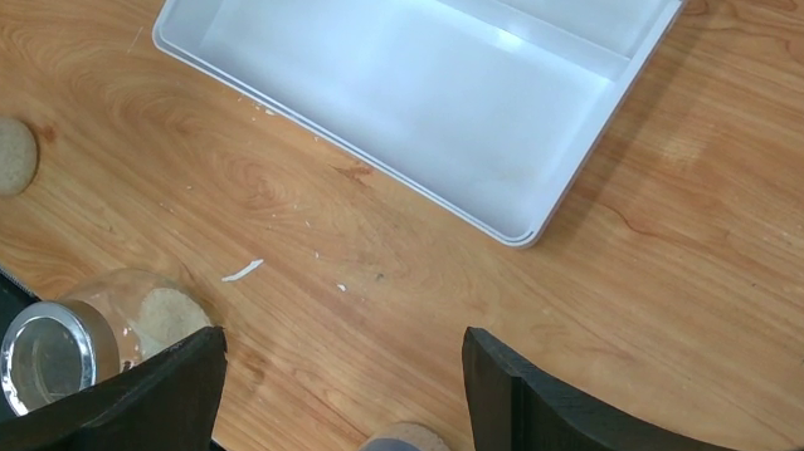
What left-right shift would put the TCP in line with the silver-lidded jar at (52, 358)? Left: 6.3 inches.
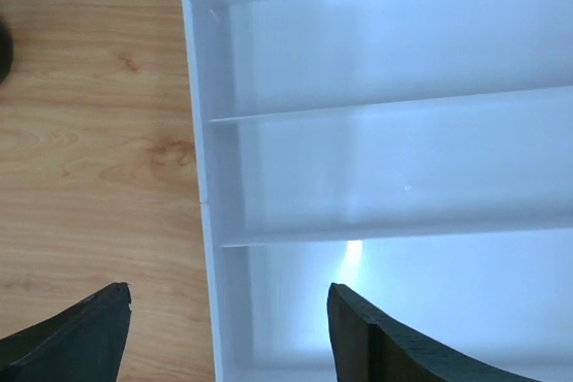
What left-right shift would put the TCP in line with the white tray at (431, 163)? Right: 5.1 inches.
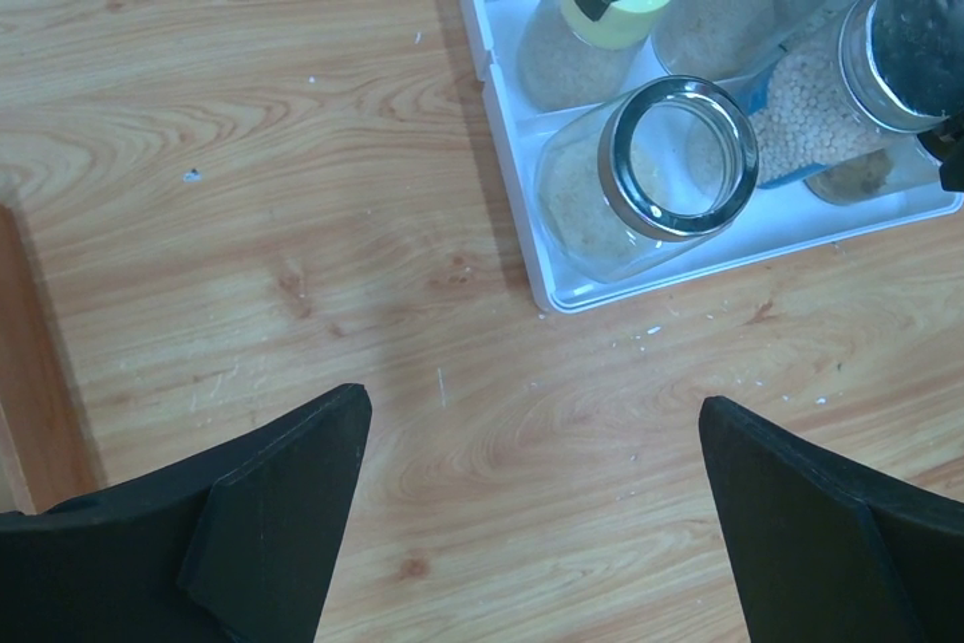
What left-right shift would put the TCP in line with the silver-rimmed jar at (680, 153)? Right: 2.4 inches.
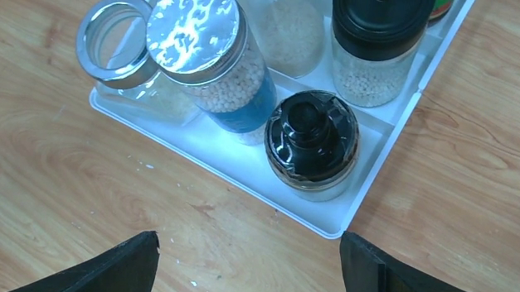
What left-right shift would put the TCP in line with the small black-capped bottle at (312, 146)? Right: 1.3 inches.
